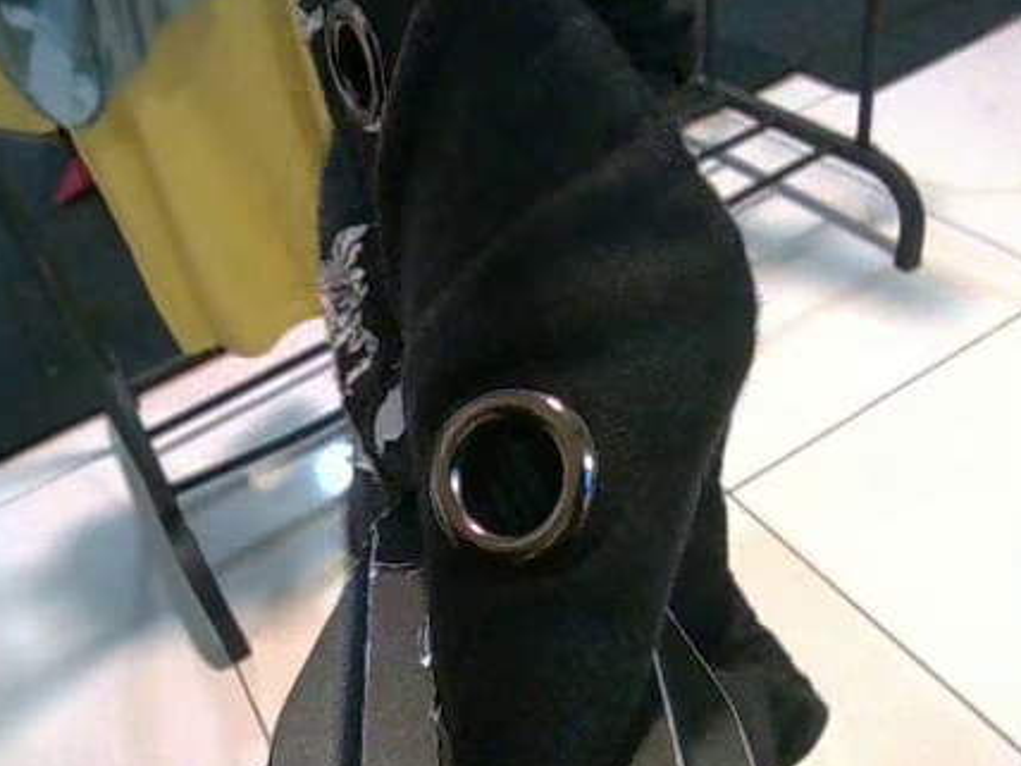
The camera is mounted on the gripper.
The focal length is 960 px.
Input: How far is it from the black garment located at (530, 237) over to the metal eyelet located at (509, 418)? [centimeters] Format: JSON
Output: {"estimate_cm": 1.3}
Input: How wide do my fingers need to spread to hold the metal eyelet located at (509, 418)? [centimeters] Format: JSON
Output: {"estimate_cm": 1.1}
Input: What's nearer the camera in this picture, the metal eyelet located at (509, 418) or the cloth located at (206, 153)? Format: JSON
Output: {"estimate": "metal eyelet"}
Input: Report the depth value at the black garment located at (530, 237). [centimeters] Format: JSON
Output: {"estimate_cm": 6.6}
